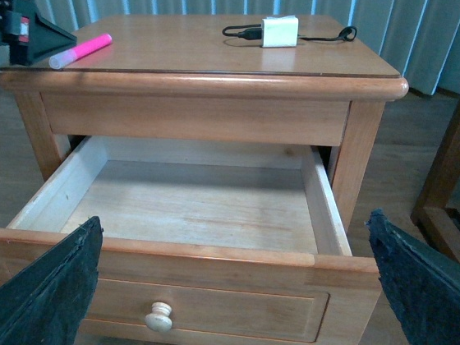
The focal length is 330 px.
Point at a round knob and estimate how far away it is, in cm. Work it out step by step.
Pixel: (158, 315)
Endpoints: (145, 317), (169, 317)
Size in pixels = 169 - 145 = 24 px
True size ≈ 2.2 cm
Depth = focal length * true size / size in pixels = 330 * 2.2 / 24 = 30.3 cm
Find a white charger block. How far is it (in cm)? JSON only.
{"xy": [278, 31], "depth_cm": 45.1}
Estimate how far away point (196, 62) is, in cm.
40.1
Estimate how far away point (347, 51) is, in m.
0.434
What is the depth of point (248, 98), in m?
0.377
